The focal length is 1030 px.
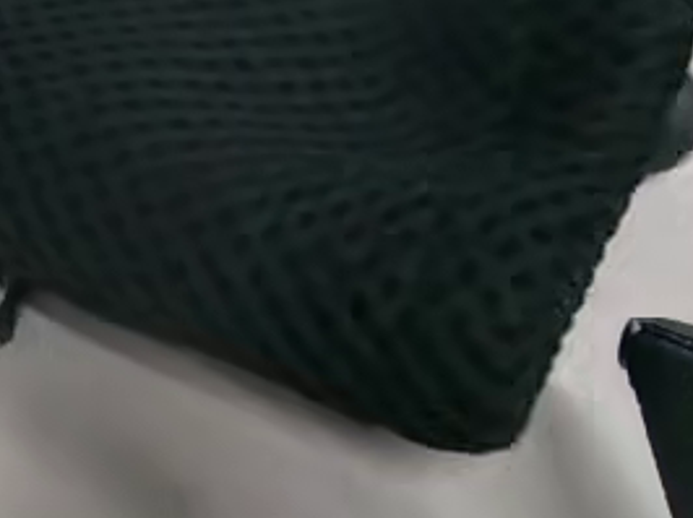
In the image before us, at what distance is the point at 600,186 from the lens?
0.113m

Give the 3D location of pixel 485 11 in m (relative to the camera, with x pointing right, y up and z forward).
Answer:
(0.016, 0.030, 0.129)

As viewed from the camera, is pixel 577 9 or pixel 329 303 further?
pixel 577 9

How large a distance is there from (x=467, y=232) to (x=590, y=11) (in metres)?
0.039

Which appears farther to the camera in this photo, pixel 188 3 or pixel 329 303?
pixel 188 3

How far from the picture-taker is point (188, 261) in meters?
0.103

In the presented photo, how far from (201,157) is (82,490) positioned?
38 millimetres

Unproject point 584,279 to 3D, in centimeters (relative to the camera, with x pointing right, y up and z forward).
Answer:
(2.3, -0.2, 10.8)

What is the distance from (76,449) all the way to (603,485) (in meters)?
0.058

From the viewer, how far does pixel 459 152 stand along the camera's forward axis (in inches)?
4.50

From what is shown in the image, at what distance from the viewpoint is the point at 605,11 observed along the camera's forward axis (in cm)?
12.5

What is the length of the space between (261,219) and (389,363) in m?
0.019

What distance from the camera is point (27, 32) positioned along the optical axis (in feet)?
0.403

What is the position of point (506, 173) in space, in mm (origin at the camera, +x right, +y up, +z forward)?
(16, 9, 111)

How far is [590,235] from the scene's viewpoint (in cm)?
10.9

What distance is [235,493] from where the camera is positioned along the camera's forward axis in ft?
0.360

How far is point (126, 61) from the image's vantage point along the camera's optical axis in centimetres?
11.9

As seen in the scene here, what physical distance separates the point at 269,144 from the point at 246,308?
0.020 m

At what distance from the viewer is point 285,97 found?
0.117m

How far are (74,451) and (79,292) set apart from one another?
1.8 centimetres
